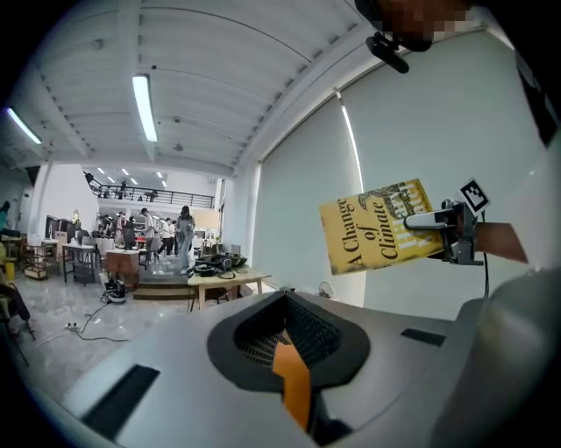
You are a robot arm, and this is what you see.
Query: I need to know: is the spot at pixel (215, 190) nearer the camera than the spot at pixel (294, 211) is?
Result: no
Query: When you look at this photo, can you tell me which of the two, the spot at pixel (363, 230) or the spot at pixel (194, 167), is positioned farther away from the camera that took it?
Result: the spot at pixel (194, 167)
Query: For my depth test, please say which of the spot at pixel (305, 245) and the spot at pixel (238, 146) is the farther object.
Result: the spot at pixel (238, 146)
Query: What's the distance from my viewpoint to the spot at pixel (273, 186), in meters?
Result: roughly 1.78 metres
